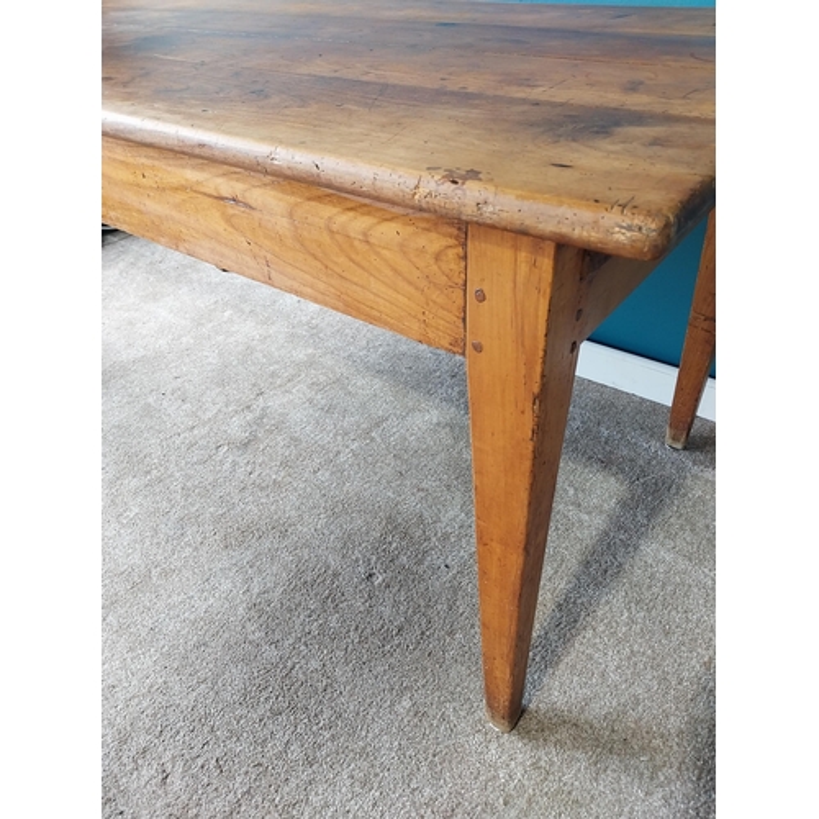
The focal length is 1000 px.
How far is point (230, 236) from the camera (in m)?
1.342
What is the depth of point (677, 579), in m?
1.837
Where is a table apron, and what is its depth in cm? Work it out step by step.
Pixel: (295, 239)
Edge pixels: (102, 171), (462, 295)
Size in the image = sqrt((462 - 102)^2 + (295 - 171)^2) = 381 px
Actual size ≈ 48.0 cm
Depth = focal length * actual size / size in the image = 1000 * 48.0 / 381 = 126.0 cm
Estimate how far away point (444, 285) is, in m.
1.152
